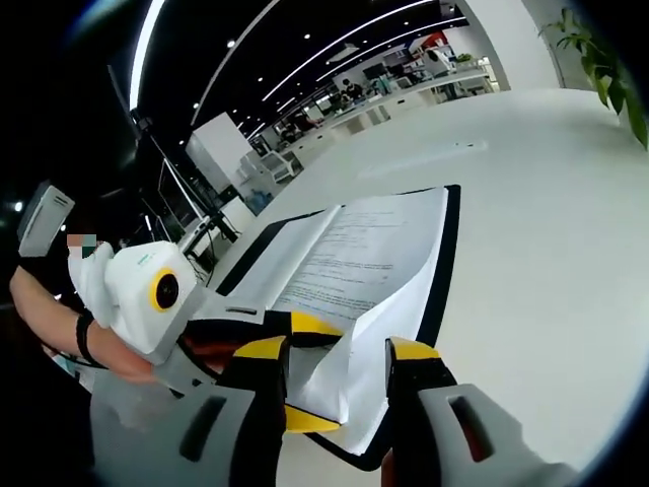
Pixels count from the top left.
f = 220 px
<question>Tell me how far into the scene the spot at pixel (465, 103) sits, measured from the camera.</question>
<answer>Around 51 centimeters.</answer>
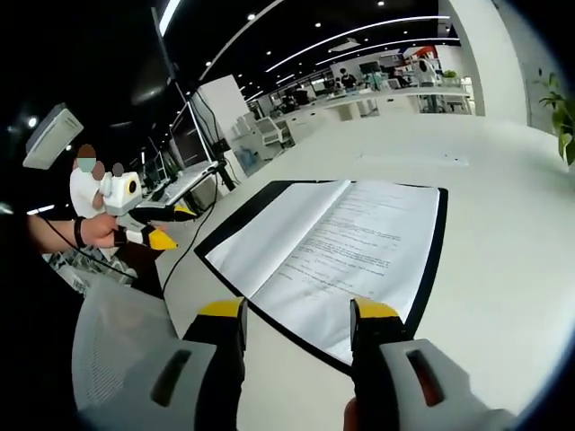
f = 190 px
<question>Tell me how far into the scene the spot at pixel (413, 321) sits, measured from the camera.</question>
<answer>Around 14 centimeters.</answer>
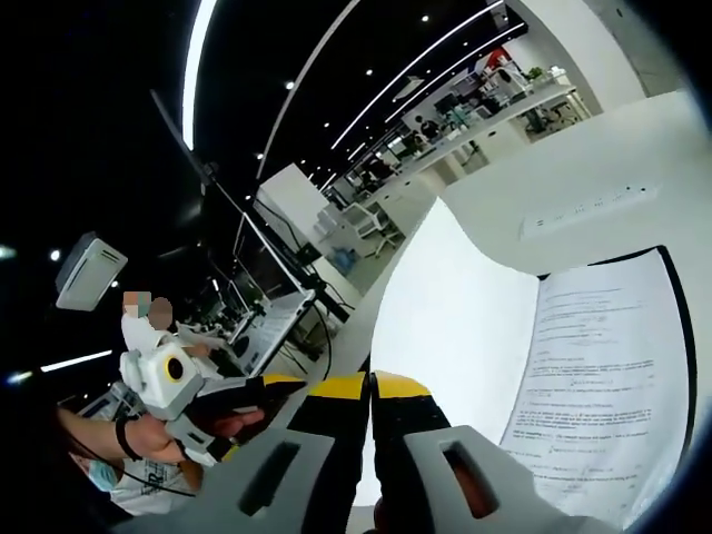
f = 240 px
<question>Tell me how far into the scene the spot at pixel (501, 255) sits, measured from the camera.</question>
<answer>Around 36 centimeters.</answer>
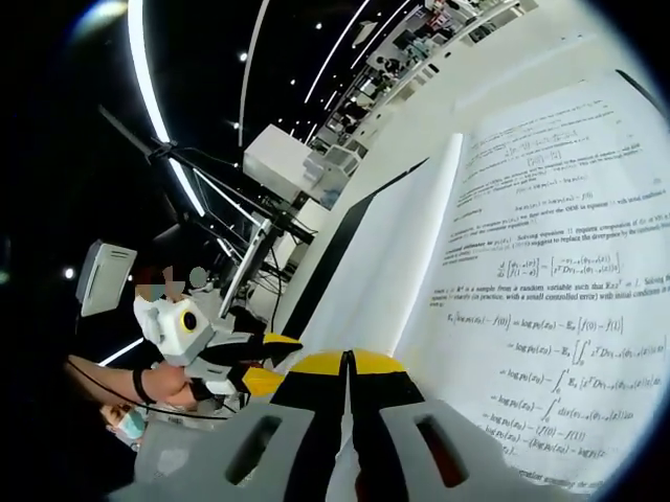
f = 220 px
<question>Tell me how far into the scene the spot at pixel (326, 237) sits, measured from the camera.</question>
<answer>Around 48 centimeters.</answer>
